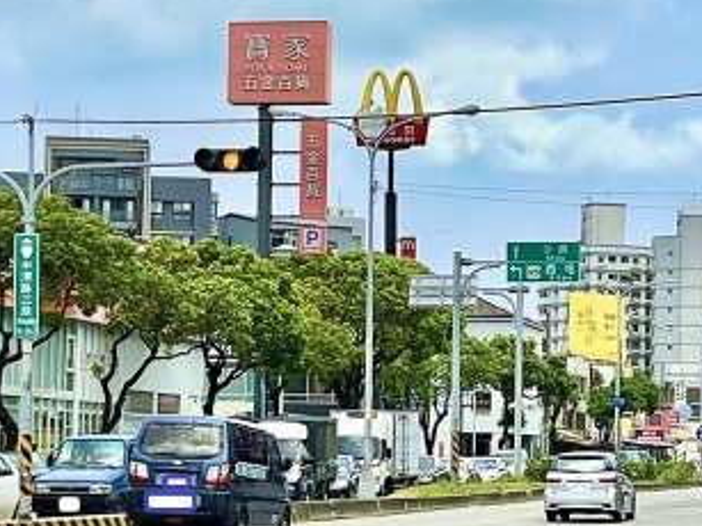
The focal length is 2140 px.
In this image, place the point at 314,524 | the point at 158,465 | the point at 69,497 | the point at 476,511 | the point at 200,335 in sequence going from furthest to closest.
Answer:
the point at 200,335
the point at 476,511
the point at 314,524
the point at 69,497
the point at 158,465

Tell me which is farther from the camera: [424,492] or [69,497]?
[424,492]

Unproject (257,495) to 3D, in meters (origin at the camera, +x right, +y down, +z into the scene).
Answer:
(-1.44, 3.57, 32.99)

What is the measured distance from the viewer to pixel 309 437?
68.6 metres

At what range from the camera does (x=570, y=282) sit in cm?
6812

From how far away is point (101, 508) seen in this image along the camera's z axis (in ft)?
128

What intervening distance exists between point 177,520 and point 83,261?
32795mm

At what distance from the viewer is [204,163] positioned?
3565 centimetres

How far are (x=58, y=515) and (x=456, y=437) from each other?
3068cm

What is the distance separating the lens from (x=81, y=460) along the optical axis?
4014 cm

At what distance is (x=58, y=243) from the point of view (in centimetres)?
6328

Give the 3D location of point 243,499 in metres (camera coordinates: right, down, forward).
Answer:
(-1.62, 3.57, 32.31)

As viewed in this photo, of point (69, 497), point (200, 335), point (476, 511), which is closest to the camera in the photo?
point (69, 497)

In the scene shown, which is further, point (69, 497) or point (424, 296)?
point (424, 296)

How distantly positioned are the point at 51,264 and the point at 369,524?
19.1 metres

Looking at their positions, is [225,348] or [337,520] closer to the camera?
[337,520]

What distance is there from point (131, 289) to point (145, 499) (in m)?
36.7

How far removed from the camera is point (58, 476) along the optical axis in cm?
3946

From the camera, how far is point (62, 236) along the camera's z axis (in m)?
63.5

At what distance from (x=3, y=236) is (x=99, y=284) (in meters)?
3.62

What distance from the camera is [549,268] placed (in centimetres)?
6686

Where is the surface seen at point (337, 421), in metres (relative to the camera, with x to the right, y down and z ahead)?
(-0.49, 5.71, 76.97)

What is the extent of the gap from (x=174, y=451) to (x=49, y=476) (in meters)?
8.74
